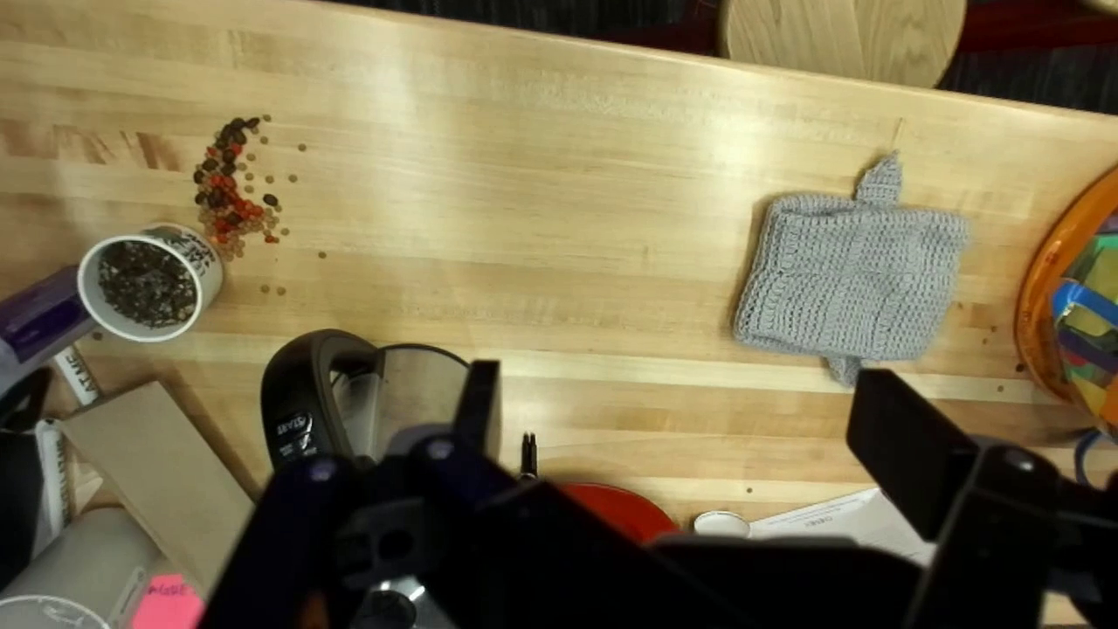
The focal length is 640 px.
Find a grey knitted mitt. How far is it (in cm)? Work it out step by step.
Location: (860, 275)
Edges: (818, 354), (898, 158)
Size in pixels = √((898 - 818)² + (354 - 158)²) = 212 px
True size ≈ 18.6 cm
Distance from the camera = focal length × true size / size in pixels = 640 × 18.6 / 212 = 56.2 cm
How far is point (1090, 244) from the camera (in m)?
0.589
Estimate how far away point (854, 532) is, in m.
0.663
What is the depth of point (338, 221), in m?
0.515
